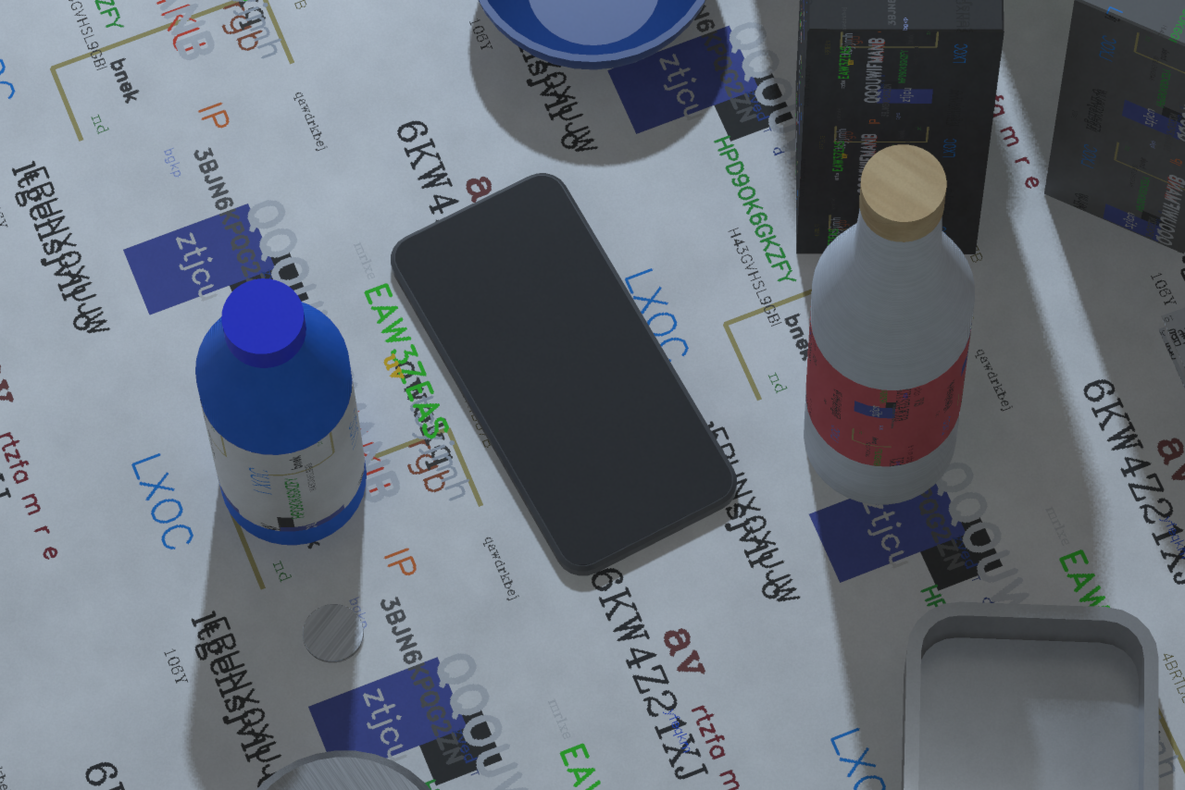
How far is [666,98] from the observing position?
6.685ft

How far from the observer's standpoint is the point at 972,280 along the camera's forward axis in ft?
6.07

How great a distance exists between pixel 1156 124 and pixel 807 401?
0.557ft

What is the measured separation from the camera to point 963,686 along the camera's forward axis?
193.5 cm

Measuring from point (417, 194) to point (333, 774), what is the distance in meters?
0.26

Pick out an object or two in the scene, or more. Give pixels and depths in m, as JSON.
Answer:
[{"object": "coin", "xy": [332, 633], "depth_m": 1.948}, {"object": "box", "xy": [891, 99], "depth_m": 1.880}]

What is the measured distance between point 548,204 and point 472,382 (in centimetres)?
8.2

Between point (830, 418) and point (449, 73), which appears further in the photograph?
point (449, 73)

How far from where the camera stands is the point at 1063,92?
1.93 m

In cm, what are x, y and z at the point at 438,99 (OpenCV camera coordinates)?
(-6.2, -12.0, 203.9)

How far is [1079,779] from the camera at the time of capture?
191.9 cm

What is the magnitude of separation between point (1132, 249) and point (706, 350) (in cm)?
17.5

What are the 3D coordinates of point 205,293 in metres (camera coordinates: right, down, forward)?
(-0.154, -0.040, 2.007)

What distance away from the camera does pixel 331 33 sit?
2.05 metres

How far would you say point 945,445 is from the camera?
1942 mm

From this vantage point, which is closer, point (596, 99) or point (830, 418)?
point (830, 418)

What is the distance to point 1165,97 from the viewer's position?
189.6cm
